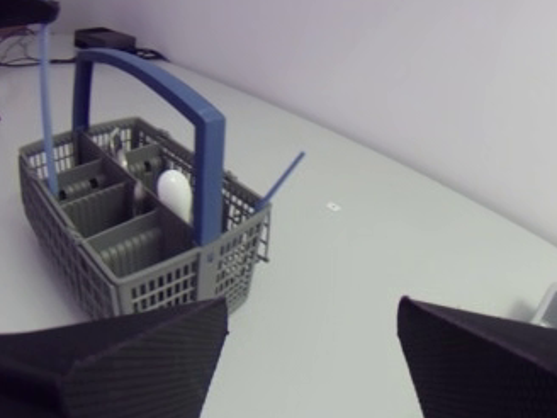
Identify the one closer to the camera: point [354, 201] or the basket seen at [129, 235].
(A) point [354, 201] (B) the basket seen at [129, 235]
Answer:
B
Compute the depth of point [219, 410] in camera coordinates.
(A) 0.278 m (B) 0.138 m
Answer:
A
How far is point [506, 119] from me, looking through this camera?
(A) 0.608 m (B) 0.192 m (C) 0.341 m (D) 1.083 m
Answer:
A
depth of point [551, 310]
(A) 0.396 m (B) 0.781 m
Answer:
A
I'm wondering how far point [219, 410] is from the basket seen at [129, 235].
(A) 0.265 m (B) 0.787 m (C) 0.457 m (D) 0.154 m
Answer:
D
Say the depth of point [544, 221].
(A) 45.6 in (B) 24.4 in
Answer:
B
